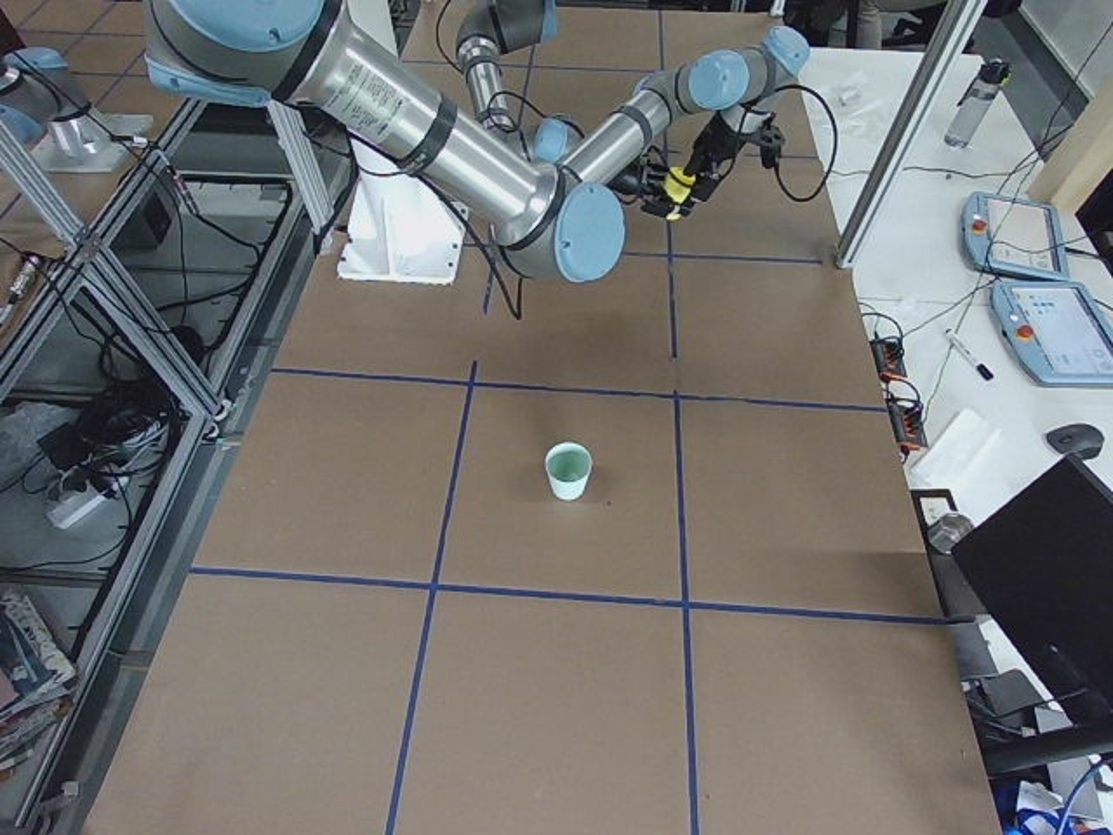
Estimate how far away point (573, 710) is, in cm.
91.6
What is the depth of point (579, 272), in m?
0.783
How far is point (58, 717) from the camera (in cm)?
155.8
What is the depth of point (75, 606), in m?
1.725
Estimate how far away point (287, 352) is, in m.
1.295
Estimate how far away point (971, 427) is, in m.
1.305
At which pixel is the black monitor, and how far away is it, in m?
(1040, 561), 0.827 m
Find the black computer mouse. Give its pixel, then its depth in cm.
(1086, 440), 127.6 cm
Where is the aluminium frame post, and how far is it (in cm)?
(953, 30), 101.6 cm
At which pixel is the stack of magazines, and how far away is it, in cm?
(37, 675), 152.4 cm
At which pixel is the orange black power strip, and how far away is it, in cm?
(901, 402), 130.0 cm
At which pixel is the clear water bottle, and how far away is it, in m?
(995, 72), 1.743 m
